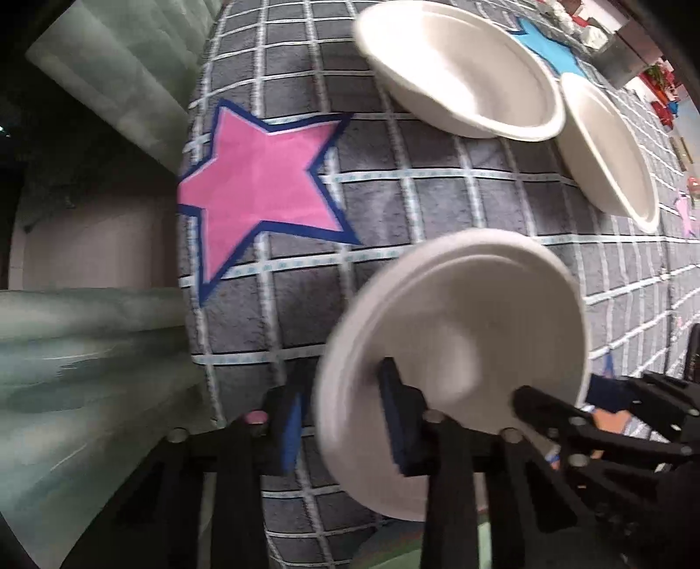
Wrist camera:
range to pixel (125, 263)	24.0 inches.
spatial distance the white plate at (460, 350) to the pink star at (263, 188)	6.7 inches.
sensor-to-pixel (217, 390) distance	6.8 inches.
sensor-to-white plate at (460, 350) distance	6.2 inches.
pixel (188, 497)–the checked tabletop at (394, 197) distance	7.7 inches.
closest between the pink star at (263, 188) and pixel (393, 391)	Pixel (393, 391).
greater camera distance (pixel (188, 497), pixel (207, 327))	Pixel (207, 327).
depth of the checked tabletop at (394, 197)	7.0 inches.
